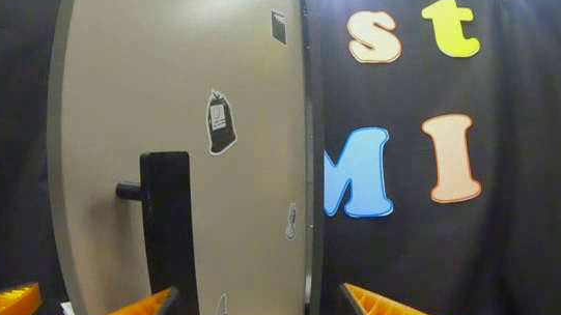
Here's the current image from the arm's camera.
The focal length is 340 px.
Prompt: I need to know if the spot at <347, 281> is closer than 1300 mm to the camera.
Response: Yes

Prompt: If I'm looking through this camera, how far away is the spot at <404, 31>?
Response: 1025 mm

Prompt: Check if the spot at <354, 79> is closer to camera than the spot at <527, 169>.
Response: No

